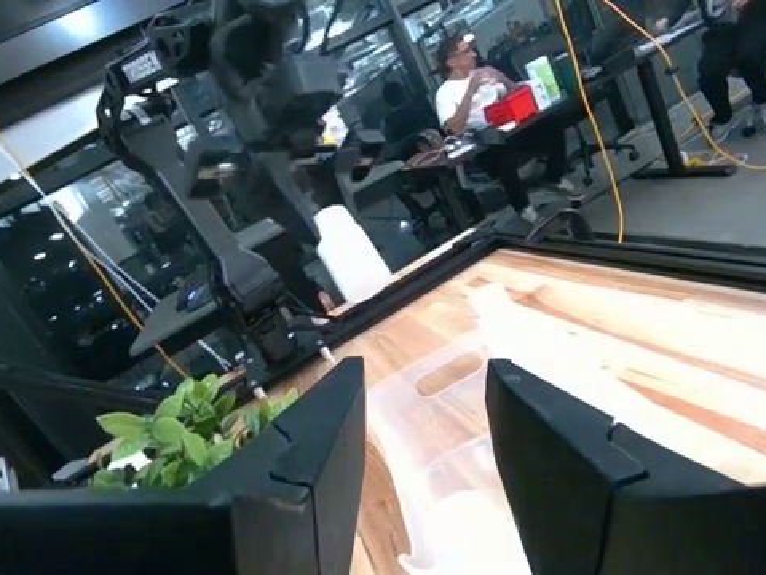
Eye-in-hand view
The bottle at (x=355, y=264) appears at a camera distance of 39 centimeters.
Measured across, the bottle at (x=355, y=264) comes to 4 centimeters.
